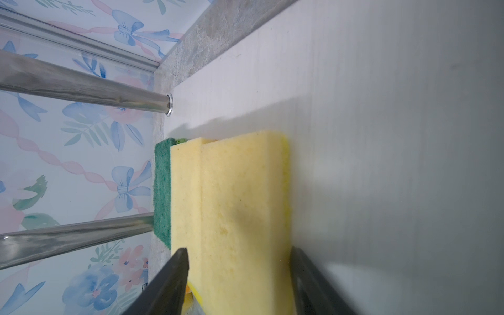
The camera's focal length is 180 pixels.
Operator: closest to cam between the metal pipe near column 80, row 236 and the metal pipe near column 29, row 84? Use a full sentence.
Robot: In the depth comparison of the metal pipe near column 80, row 236 and the metal pipe near column 29, row 84, the closer one is the metal pipe near column 29, row 84.
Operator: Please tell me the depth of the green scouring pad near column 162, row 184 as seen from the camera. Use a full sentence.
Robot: In this image, the depth of the green scouring pad near column 162, row 184 is roughly 8.5 inches.
